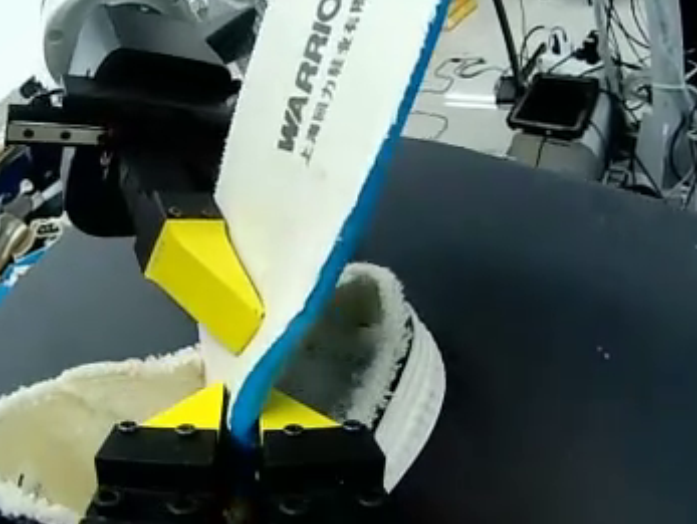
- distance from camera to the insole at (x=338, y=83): 9.9 cm.
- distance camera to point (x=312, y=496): 7.9 cm.
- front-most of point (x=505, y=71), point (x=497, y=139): Point (x=497, y=139).
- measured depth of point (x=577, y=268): 18.9 cm.
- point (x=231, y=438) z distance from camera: 10.6 cm.
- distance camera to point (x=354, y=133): 9.5 cm.
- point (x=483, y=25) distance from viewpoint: 217.8 cm.
